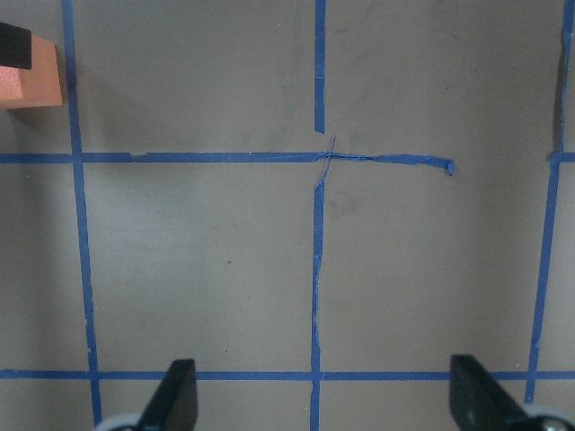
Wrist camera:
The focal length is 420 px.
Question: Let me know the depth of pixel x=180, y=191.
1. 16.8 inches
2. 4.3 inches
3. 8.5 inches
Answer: 1.

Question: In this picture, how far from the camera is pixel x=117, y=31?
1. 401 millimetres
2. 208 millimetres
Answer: 1.

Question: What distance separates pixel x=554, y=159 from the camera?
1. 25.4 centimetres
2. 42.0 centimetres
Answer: 2.

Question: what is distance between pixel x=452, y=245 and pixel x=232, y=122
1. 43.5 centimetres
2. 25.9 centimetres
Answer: 2.

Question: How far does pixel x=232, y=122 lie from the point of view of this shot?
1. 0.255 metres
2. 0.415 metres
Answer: 2.

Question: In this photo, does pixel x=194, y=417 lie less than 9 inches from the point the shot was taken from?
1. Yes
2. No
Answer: 1.

